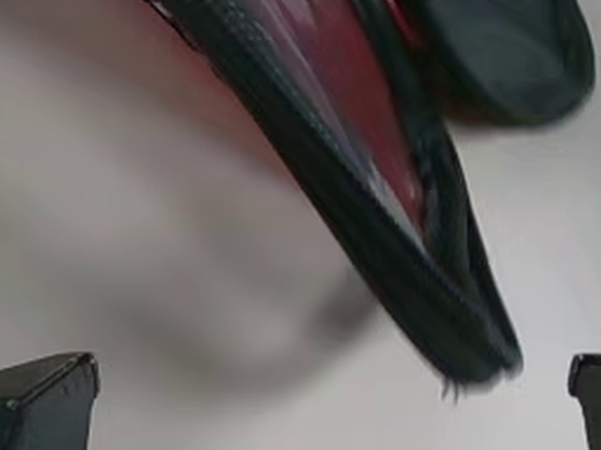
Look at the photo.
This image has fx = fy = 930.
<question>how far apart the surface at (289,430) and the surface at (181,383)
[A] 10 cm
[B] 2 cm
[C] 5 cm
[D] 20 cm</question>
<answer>[B] 2 cm</answer>
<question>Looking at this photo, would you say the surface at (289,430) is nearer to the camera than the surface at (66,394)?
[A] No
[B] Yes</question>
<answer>[A] No</answer>
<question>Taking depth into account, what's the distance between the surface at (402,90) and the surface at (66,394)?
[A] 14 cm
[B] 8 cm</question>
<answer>[A] 14 cm</answer>
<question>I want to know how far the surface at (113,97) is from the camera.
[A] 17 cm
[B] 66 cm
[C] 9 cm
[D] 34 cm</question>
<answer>[A] 17 cm</answer>
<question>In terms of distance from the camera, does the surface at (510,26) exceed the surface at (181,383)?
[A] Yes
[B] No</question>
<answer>[A] Yes</answer>
